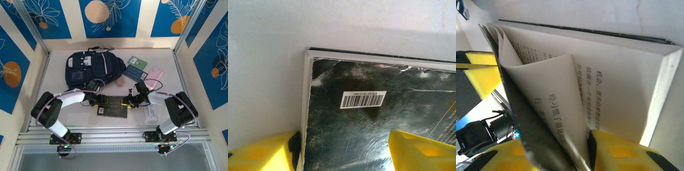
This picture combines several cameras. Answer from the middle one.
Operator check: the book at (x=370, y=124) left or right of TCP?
Right
